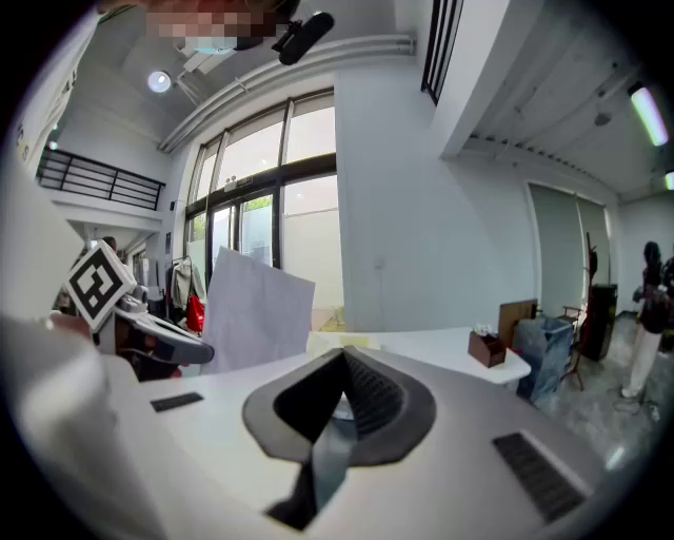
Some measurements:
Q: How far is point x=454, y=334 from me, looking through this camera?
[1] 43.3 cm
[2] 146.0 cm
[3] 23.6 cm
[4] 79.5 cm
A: [4] 79.5 cm
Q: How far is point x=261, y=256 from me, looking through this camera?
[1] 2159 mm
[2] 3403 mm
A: [1] 2159 mm
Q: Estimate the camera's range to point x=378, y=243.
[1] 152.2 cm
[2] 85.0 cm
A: [1] 152.2 cm
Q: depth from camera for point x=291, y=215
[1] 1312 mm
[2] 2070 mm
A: [2] 2070 mm
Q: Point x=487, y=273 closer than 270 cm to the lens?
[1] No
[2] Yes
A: [2] Yes
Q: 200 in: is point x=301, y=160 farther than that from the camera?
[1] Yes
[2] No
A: [2] No
